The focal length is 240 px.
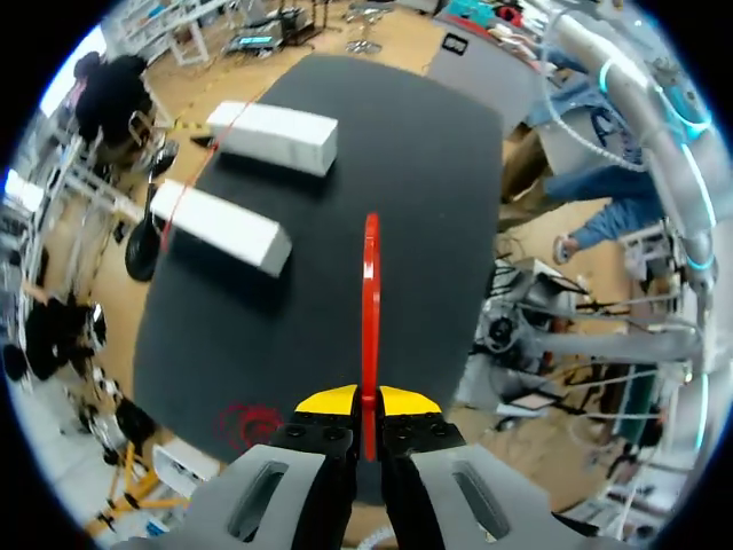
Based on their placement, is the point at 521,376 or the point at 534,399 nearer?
the point at 534,399

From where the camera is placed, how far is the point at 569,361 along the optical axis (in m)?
1.320

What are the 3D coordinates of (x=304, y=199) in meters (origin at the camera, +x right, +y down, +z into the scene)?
(-0.133, -0.163, 0.443)

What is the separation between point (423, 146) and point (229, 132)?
0.436 metres

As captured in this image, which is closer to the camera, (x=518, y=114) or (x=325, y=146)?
(x=325, y=146)

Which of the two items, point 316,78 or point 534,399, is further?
point 534,399

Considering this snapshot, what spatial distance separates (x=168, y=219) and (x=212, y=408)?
0.360 m

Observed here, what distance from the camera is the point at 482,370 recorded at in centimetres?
111.2

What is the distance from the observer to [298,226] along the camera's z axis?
433 mm

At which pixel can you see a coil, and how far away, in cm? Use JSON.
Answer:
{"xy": [252, 422], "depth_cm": 36.6}

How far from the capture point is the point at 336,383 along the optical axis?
1.326 feet

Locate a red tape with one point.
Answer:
(369, 297)

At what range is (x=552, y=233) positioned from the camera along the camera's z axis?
1.506 m

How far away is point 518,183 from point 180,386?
1614mm

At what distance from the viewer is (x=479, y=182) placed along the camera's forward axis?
516 millimetres

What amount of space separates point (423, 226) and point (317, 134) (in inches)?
10.58

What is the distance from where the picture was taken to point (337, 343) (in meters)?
0.415

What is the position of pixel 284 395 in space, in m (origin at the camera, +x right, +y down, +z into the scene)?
(-0.158, 0.204, 0.385)

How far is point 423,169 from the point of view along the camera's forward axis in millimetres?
495
